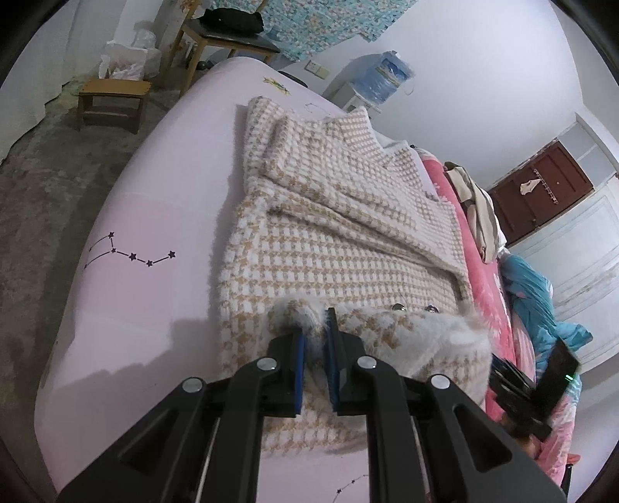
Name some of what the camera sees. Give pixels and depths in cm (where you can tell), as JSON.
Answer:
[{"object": "wooden stool", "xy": [112, 98]}, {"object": "table", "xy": [228, 36]}, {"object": "pale pink bed", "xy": [127, 247], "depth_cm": 12.4}, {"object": "water dispenser", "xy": [383, 77]}, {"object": "dark door", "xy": [541, 193]}]

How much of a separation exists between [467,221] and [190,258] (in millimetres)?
683

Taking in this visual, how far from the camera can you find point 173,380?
11.1 centimetres

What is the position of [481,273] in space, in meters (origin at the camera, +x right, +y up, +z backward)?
(0.404, -0.031, -0.453)

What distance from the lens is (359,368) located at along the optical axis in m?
0.072

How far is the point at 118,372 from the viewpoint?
0.304ft

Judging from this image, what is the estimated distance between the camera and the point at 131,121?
1.907 ft

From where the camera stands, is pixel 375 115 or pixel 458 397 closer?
pixel 458 397

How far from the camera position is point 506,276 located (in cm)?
76.1

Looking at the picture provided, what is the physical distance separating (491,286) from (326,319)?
26.00 inches

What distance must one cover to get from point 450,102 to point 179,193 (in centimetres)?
204.8

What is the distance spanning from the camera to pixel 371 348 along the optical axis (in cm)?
10.8

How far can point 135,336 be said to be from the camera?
10.8cm

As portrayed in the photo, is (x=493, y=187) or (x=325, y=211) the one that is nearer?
(x=325, y=211)

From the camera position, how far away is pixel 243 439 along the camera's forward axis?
44 mm

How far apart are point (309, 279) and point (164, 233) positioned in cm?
11.8

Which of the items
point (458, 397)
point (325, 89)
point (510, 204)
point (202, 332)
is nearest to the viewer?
point (458, 397)

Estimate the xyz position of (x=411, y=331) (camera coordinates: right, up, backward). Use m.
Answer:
(0.052, -0.037, -0.111)
